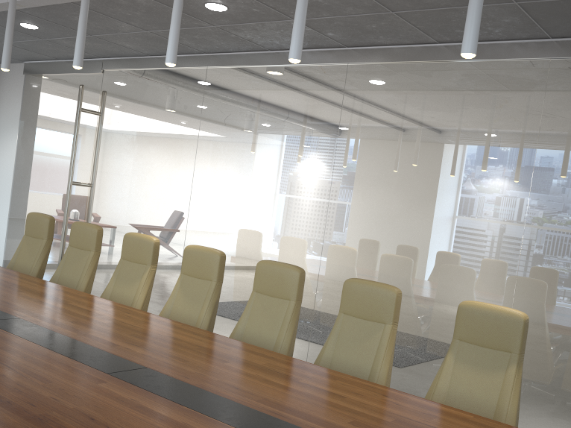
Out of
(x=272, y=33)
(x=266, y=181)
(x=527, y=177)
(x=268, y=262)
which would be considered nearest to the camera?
(x=268, y=262)

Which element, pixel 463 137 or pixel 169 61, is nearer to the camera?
pixel 169 61

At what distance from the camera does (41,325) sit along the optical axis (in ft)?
13.3

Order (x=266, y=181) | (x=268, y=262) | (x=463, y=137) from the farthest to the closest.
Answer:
(x=266, y=181)
(x=463, y=137)
(x=268, y=262)

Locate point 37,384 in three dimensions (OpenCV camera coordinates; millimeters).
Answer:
(-1111, 763, 2925)

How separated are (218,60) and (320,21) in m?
2.20

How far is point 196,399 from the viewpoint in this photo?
3026mm

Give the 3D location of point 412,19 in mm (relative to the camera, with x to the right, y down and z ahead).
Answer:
(1052, -1612, 5542)

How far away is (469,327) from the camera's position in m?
4.10

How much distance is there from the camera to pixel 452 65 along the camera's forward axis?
20.1 feet

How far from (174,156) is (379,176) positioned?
2.92 metres

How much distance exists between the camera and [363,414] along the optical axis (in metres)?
3.15

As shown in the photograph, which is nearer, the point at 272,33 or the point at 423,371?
the point at 423,371

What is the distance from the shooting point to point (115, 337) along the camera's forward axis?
13.2 feet

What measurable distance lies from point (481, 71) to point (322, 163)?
5.97 feet

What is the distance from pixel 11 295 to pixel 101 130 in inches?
183

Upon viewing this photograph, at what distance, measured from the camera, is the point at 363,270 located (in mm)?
6529

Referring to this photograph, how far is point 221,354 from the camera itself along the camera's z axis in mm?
3954

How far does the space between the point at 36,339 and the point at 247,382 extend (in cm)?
125

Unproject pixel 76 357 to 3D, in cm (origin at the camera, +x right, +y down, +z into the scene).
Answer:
(-110, 76, 345)

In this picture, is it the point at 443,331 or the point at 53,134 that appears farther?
the point at 53,134

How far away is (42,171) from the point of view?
995 cm

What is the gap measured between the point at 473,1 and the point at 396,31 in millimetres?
3008
